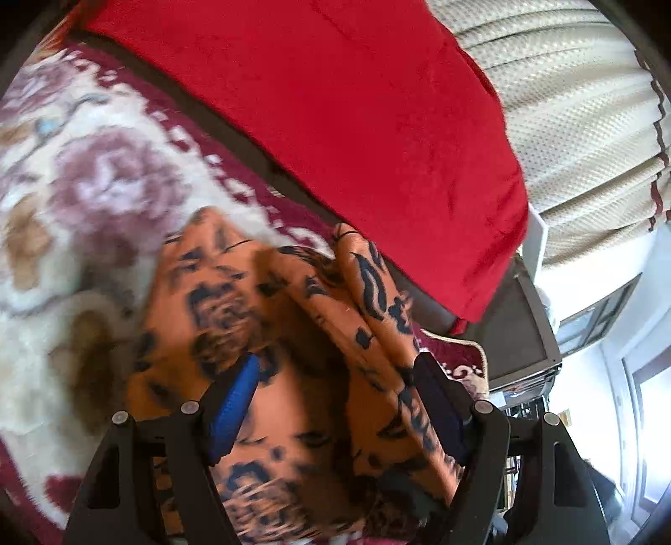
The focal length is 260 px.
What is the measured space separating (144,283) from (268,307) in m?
0.093

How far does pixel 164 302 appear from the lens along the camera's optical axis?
13.2cm

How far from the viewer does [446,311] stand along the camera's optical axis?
2.175ft

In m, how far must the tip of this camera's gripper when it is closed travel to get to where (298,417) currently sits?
0.067

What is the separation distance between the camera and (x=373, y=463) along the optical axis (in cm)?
13.7

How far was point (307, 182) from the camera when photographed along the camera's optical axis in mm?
360

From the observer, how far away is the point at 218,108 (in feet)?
0.817

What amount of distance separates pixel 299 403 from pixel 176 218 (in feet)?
0.560

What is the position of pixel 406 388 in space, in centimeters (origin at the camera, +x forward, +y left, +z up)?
(13.0, -4.1, -5.7)

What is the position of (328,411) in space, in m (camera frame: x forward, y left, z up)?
(0.174, 0.003, -0.092)

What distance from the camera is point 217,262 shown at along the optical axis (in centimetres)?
17.0

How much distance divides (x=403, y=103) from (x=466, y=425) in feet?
1.553

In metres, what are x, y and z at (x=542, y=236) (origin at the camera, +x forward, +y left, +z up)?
(0.662, -0.726, 0.172)

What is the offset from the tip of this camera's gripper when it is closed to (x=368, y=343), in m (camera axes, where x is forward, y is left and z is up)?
(0.005, -0.019, 0.004)

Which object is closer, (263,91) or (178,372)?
(178,372)

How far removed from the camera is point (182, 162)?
0.197m

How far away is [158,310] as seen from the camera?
0.420 ft

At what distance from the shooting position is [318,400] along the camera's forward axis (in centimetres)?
17.5

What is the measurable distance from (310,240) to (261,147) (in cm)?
15.0

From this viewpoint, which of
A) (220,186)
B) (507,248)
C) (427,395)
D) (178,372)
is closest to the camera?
(427,395)

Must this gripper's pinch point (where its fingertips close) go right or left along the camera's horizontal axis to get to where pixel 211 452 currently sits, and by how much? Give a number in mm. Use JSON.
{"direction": "left", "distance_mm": 36}

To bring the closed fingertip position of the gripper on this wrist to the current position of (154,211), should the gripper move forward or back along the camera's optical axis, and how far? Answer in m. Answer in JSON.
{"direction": "forward", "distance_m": 0.028}

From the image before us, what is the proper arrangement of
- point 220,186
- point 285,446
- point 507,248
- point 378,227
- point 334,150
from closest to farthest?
point 285,446 → point 220,186 → point 334,150 → point 378,227 → point 507,248

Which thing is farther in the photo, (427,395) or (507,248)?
(507,248)

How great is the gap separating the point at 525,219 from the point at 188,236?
2.703 feet

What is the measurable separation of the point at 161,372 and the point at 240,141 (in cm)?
30.1
